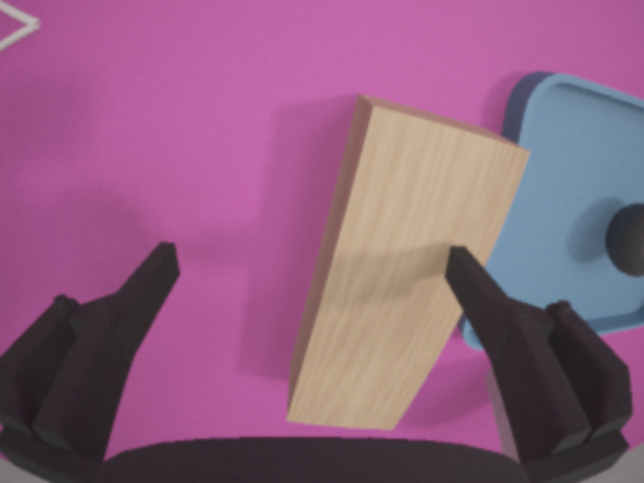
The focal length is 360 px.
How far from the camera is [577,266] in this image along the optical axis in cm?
18.5

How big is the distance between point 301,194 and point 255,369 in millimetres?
121

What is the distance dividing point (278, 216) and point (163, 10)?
10.7 centimetres

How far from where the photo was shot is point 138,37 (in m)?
0.126

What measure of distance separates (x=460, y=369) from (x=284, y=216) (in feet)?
0.523

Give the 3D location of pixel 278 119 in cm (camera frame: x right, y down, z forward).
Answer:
(-1.9, -5.1, 14.6)

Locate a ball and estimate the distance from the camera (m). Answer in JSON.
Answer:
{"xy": [639, 239], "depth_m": 0.139}

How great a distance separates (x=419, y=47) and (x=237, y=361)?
0.656 ft

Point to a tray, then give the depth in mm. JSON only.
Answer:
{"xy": [586, 189], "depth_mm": 160}

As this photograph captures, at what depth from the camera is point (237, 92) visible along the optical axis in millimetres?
140

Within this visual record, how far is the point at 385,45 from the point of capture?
132 mm

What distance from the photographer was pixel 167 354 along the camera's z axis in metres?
0.214

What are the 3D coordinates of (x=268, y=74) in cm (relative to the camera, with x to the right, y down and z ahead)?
(-2.2, -6.8, 13.7)

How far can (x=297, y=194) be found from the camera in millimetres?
163

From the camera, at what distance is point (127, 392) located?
0.239 meters

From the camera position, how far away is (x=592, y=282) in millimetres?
192

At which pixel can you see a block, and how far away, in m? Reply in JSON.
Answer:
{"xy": [394, 258], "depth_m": 0.130}
